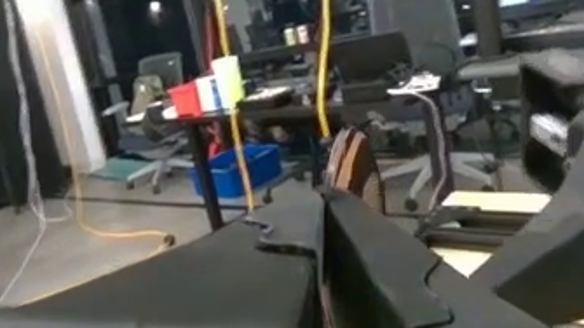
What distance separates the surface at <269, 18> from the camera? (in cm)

It's roughly 419.7 cm from the lens.

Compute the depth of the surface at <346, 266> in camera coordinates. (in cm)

Approximately 8.4 cm.

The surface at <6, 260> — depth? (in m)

The depth is 3.688 m.

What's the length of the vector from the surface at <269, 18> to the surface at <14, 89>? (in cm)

I get 232.6 cm.

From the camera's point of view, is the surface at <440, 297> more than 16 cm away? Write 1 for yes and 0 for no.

0

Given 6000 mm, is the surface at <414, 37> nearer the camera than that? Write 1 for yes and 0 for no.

1

